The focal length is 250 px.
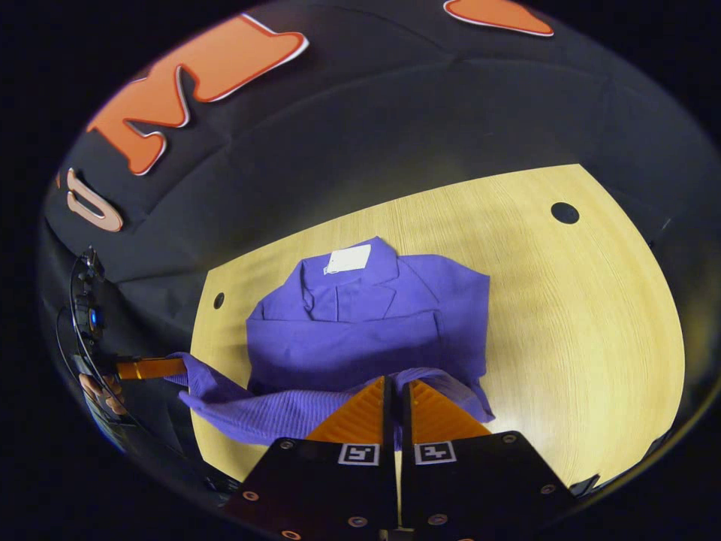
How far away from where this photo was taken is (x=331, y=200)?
1.518 ft

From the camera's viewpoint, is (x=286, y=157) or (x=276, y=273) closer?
(x=286, y=157)

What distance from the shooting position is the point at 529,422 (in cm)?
18.1

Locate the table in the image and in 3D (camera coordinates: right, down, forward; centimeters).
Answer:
(582, 338), at (28.6, 10.0, 20.1)

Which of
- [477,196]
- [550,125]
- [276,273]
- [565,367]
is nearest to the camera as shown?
[565,367]

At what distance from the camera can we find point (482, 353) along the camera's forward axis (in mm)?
255

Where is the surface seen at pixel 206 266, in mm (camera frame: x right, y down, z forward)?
(-497, -19, 658)

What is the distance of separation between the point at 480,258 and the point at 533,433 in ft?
0.989

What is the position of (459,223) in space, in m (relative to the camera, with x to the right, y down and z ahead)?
(0.170, -0.094, 0.388)

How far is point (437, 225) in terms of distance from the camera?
0.407m

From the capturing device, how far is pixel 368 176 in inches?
15.83

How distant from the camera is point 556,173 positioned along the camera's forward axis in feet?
1.129

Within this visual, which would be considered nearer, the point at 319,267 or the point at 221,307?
the point at 319,267

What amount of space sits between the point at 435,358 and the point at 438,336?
33 millimetres

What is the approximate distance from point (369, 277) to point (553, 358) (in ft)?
1.026

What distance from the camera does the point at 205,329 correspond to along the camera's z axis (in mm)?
567

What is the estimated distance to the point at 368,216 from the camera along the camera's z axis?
494mm

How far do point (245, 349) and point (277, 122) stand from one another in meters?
0.479
